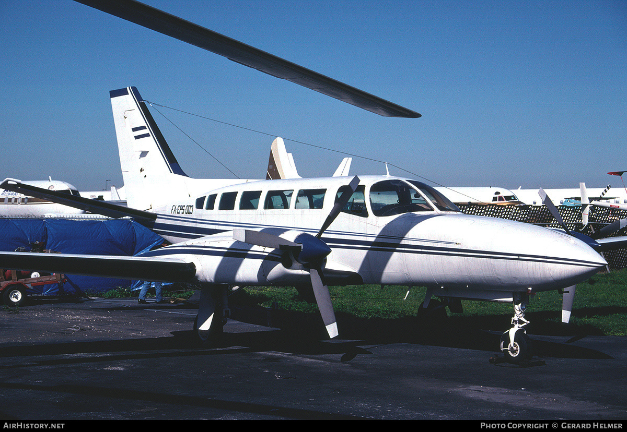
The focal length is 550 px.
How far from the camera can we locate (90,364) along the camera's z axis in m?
9.11

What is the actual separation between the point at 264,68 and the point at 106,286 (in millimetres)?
15825

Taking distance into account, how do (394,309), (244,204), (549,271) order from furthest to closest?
(394,309), (244,204), (549,271)

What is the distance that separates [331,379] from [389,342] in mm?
3422

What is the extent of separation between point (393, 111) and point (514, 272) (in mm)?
3524

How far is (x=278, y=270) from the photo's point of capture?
9.83 meters

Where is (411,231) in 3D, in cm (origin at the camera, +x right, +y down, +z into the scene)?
(170, 27, 956)

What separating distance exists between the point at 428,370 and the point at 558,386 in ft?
6.38

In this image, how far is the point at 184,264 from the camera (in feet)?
35.0

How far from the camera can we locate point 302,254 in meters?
9.28

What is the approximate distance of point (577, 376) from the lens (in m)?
8.12

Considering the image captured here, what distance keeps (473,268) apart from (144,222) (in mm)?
8860

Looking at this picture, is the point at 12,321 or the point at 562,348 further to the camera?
the point at 12,321

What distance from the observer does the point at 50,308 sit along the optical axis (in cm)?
1705

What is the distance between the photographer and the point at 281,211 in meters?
11.4

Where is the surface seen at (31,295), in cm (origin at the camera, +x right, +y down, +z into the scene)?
(-976, 275, 1903)

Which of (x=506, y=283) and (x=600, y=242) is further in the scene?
(x=600, y=242)

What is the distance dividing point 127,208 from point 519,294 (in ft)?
30.2

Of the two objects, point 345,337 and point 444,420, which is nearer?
point 444,420

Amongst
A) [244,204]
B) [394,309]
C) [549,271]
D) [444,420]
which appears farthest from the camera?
[394,309]

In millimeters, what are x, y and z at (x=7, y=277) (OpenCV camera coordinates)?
(-9804, 1964, 17625)

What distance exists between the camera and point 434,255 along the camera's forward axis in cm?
927

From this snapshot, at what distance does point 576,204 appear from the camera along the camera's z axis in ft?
165
